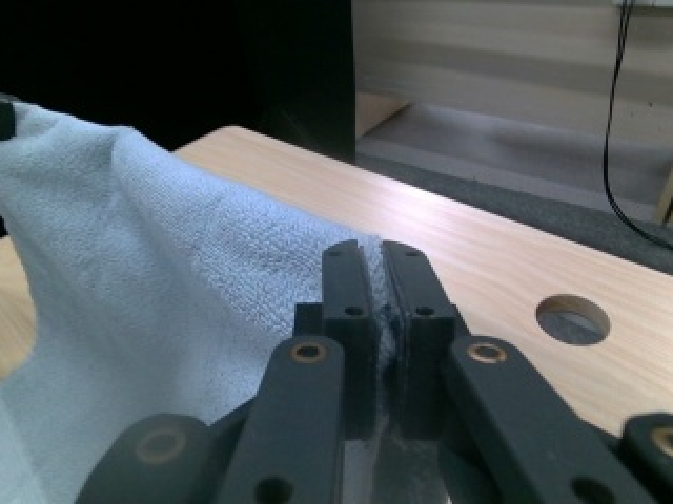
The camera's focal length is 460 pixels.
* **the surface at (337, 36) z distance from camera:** 125 cm
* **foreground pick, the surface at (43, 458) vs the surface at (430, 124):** the surface at (43, 458)
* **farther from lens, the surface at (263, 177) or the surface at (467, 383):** the surface at (263, 177)
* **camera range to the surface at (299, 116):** 136 cm
